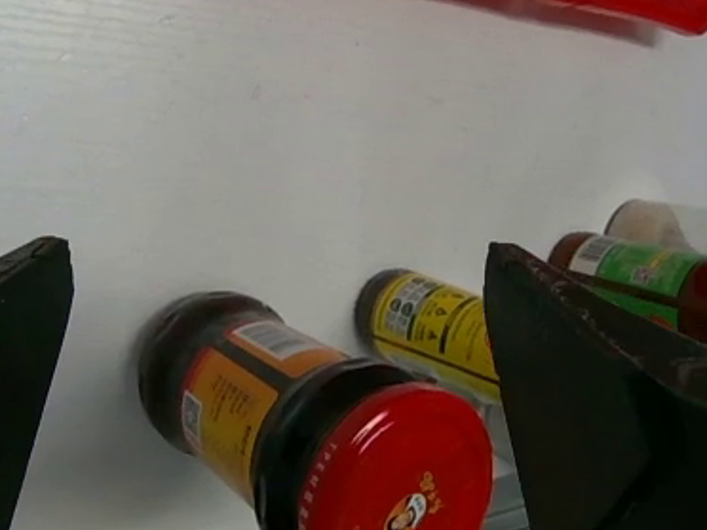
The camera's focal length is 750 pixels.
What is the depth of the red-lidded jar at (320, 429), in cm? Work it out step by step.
Actual size ≈ 5.8 cm
Edge pixels: (248, 502), (388, 362)
Size in the image = √((388 − 248)² + (502 − 362)²) = 198 px
Distance = focal length × actual size / size in the image = 750 × 5.8 / 198 = 22.0 cm
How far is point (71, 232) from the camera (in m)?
0.281
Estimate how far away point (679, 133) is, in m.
0.495
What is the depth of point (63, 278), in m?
0.148
